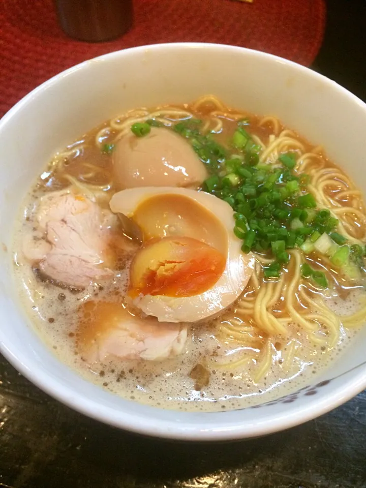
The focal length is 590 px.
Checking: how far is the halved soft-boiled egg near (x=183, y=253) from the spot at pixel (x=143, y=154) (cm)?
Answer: 5.2 centimetres
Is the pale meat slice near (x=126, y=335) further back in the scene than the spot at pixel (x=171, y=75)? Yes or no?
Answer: no
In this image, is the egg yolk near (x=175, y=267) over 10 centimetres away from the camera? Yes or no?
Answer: yes
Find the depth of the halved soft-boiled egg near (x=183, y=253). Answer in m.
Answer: 0.209 metres
